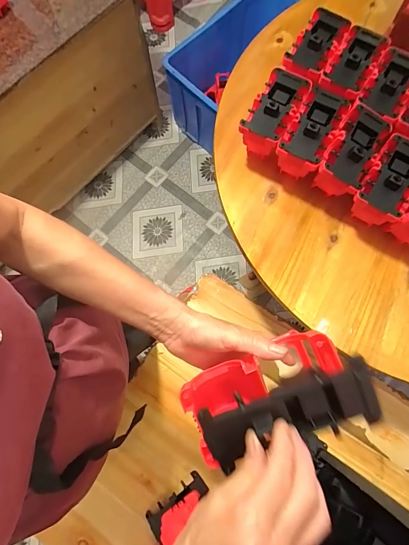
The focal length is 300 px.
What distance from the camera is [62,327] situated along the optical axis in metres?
0.327

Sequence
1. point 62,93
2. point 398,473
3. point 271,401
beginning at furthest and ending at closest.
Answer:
1. point 62,93
2. point 398,473
3. point 271,401

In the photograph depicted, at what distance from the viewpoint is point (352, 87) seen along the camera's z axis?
57.2cm

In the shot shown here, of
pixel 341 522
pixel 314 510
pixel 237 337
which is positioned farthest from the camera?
pixel 341 522

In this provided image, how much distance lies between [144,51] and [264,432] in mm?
1361

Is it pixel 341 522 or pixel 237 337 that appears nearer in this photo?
pixel 237 337

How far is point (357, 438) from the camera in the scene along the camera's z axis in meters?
0.656

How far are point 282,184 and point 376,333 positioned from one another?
330 millimetres

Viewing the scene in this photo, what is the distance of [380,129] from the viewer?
54.7 cm

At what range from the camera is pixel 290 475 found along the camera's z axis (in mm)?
219

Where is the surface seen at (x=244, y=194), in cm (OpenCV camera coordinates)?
(8.0, -15.6, 60.9)

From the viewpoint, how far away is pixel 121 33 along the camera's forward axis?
3.181ft

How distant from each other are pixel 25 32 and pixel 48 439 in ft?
3.386

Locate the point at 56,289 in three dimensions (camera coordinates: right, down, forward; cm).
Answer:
(-16.1, 1.8, 33.0)

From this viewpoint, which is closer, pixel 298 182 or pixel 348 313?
pixel 348 313

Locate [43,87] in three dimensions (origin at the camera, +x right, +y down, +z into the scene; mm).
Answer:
(-471, -542, 891)

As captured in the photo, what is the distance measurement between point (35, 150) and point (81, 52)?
1.110 feet

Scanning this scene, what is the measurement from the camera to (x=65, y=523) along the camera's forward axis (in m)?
0.613

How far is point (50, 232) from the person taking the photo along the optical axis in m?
0.316

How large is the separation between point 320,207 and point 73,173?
3.310 ft

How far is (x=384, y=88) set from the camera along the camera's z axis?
22.14 inches

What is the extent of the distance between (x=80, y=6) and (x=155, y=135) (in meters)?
0.634

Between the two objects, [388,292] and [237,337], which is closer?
[237,337]
